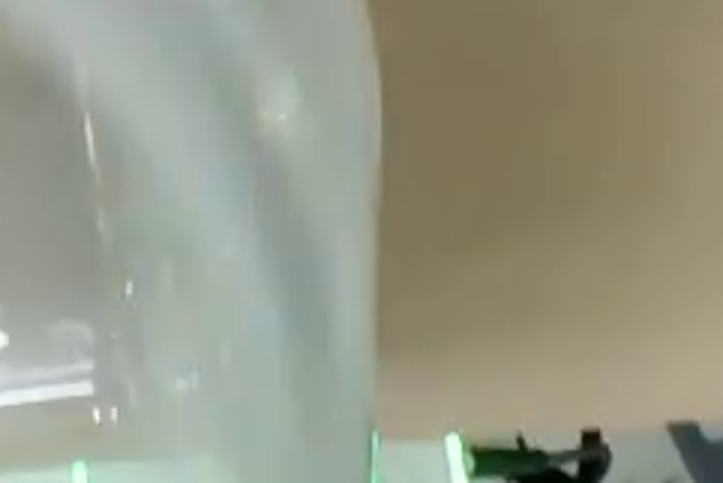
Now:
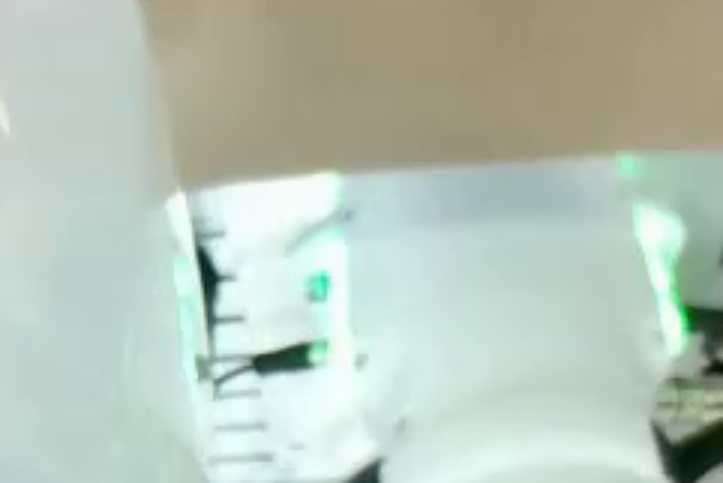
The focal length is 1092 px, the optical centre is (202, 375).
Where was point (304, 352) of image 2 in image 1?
out of view
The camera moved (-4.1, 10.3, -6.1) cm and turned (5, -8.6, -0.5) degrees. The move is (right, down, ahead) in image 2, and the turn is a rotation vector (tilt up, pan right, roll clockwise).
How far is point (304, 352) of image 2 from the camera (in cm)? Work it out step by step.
In image 1: out of view, so can't triangulate
Estimated depth ≈ 50.0 cm
